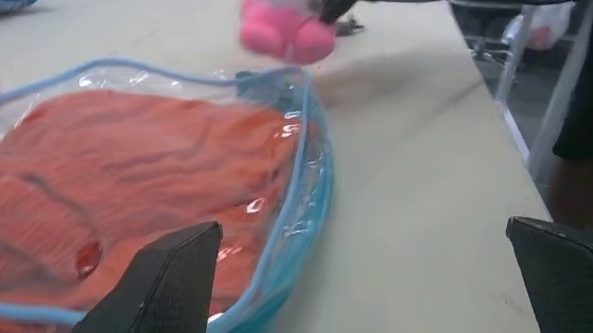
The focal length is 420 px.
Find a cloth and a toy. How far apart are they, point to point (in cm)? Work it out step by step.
Cloth: at (104, 171), depth ≈ 20.5 cm
Toy: at (281, 28), depth ≈ 32.1 cm
Offset in the image plane ≈ 14.2 cm
Depth offset = 32.1 - 20.5 = 11.6 cm
Straight-line distance = sqrt(offset in the image plane^2 + depth offset^2) = sqrt(14.2^2 + 11.6^2) = 18.3 cm
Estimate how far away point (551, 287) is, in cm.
8.2
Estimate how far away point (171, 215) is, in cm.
18.7
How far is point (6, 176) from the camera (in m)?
0.192
